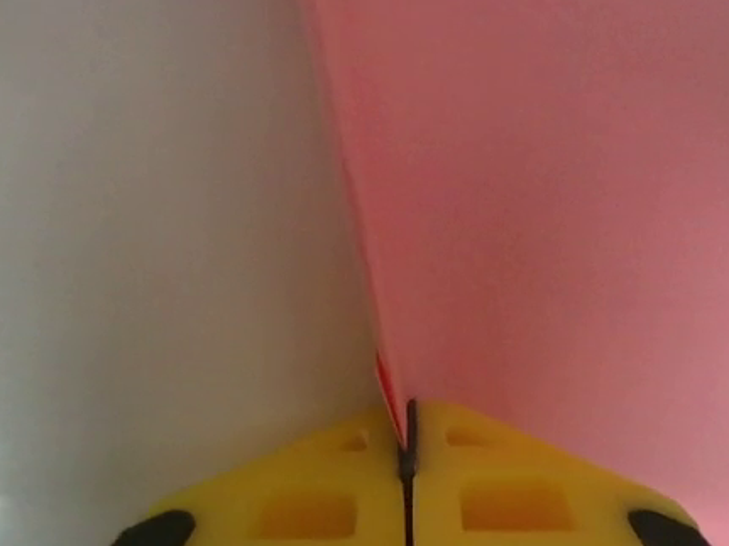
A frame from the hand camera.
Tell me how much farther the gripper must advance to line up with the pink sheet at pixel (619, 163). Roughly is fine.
2 cm
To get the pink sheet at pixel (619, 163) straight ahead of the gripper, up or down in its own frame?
up
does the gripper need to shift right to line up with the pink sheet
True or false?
true
